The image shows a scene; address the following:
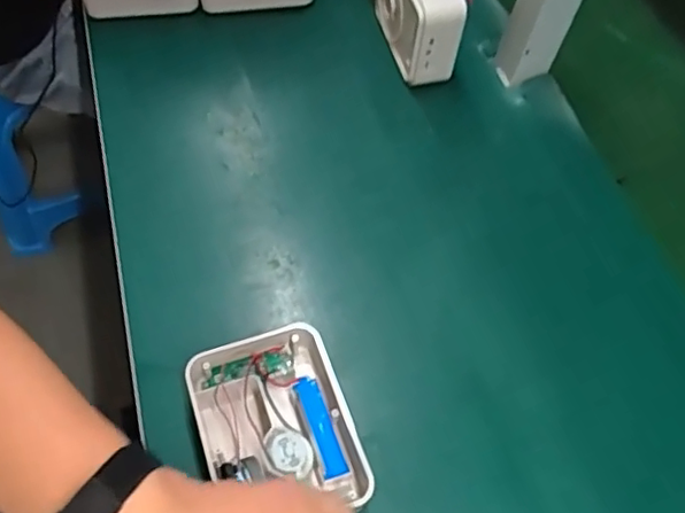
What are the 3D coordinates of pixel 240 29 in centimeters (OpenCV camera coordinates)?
(-11.6, -25.7, 72.7)

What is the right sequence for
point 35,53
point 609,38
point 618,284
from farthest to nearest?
1. point 35,53
2. point 609,38
3. point 618,284

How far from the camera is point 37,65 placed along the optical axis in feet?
2.997

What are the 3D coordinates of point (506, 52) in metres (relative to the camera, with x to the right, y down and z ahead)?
(0.157, -0.202, 0.666)

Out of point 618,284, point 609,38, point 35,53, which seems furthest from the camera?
point 35,53

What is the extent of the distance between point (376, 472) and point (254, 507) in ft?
0.505

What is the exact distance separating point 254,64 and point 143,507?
1.739 ft

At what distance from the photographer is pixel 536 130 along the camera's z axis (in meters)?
0.663

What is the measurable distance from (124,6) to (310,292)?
0.382m

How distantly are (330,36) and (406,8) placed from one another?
0.139 metres

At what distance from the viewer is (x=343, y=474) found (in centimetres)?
46.0

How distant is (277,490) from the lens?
0.368 m

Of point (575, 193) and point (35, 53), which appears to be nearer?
point (575, 193)

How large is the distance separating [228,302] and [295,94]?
290mm

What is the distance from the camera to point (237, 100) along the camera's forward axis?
2.413 ft

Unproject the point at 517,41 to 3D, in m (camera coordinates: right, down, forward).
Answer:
(0.163, -0.204, 0.643)

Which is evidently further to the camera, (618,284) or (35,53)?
(35,53)

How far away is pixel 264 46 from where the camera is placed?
0.736 meters

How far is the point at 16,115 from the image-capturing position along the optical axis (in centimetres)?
103.6

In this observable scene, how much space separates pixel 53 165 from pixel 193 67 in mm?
780

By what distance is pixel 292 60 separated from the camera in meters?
0.739

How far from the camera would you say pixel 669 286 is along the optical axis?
0.583 m
